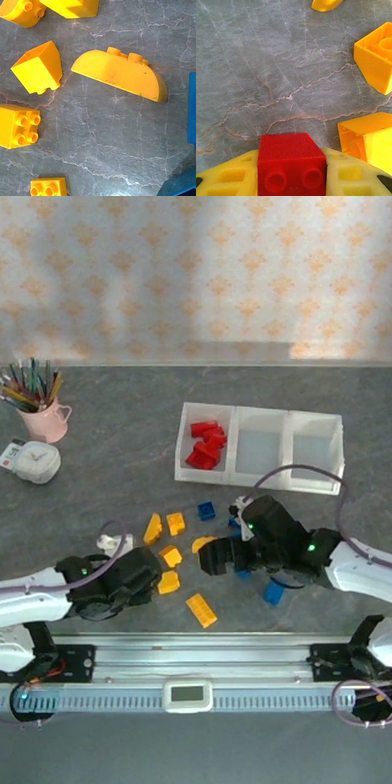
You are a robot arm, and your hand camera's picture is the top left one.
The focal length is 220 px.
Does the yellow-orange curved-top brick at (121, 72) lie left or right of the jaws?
right

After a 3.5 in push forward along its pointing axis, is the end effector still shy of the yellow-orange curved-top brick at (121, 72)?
no

